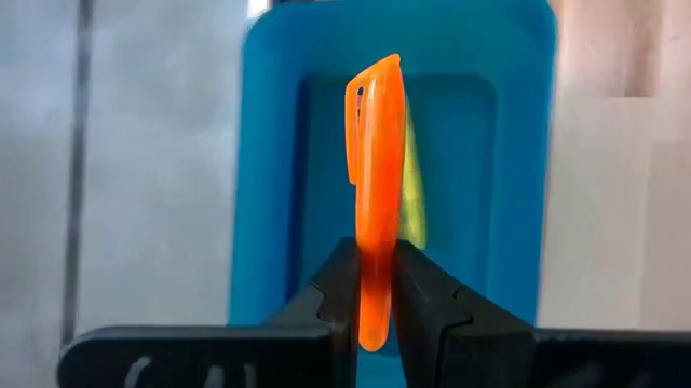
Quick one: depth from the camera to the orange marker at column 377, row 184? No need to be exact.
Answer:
Roughly 3 in
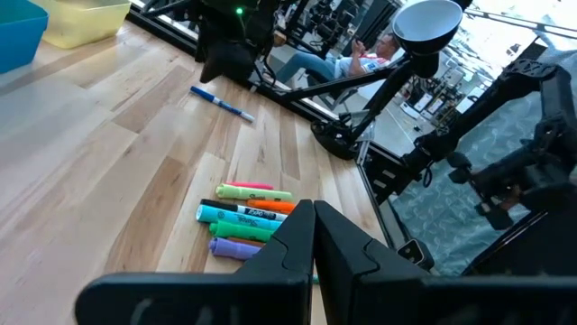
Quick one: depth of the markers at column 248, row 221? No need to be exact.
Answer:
Roughly 14 in
